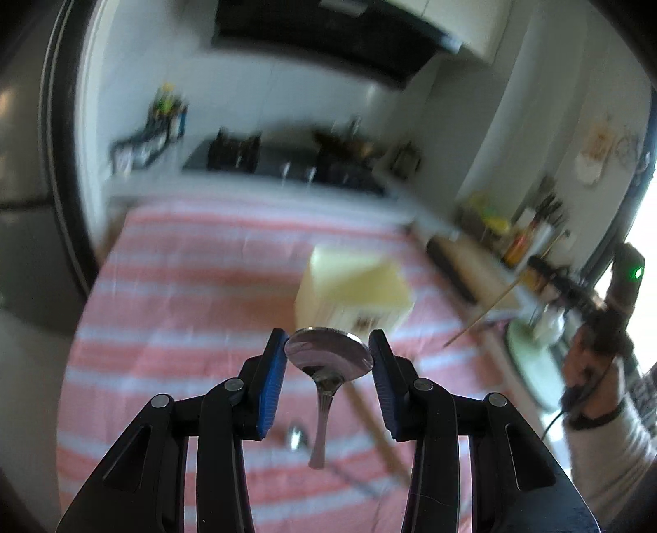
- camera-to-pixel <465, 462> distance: 30 centimeters
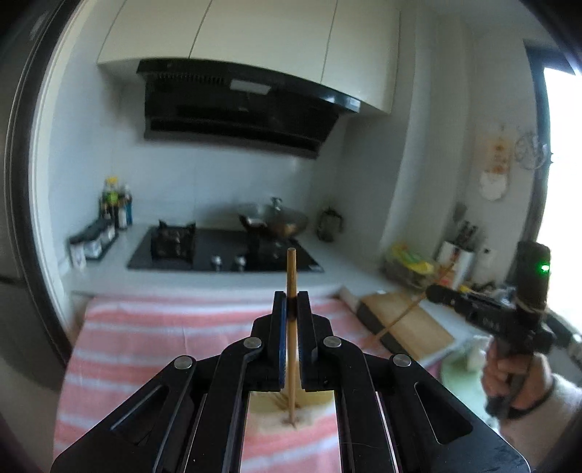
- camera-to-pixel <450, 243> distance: 77 centimeters
